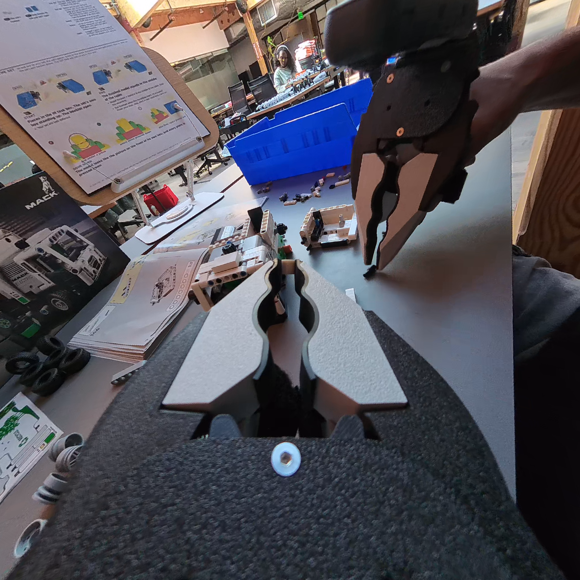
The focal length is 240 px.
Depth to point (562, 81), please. 188 millimeters.
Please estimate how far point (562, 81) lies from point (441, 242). 140 millimeters.
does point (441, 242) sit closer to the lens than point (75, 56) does Yes.
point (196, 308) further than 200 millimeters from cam Yes.
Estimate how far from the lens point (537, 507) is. 121 millimeters.
